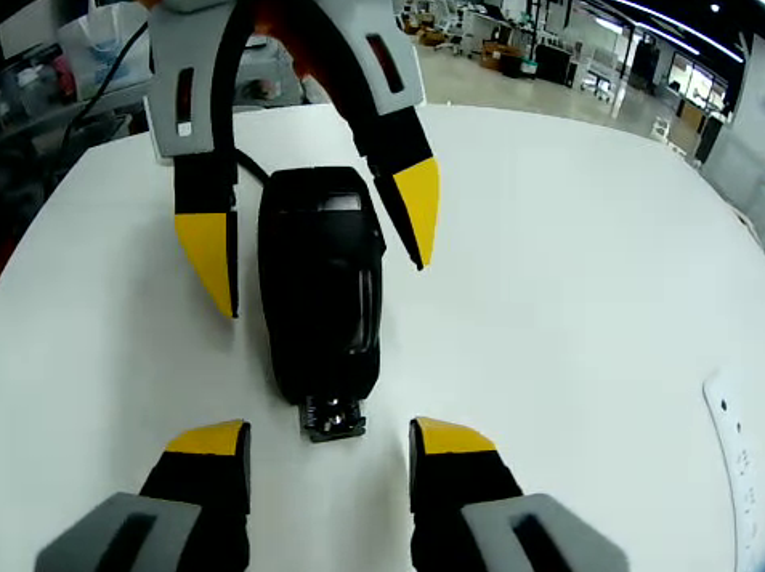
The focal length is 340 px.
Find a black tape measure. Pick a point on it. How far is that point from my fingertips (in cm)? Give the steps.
Where the fingertips would meet: pixel (345, 418), depth ≈ 12.5 cm
Black tape measure: pixel (321, 276), depth ≈ 11.3 cm
Forward = object depth - fingertip depth = 11.3 - 12.5 = -1.2 cm
Right of the fingertips ≈ -0.9 cm
Down from the fingertips ≈ -5.7 cm
Straight-line distance = sqrt(forward^2 + right^2 + down^2) = sqrt((-1.2)^2 + (-0.9)^2 + (-5.7)^2) = 5.9 cm
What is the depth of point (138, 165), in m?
0.314
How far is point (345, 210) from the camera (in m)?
0.118
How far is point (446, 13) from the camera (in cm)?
389.5
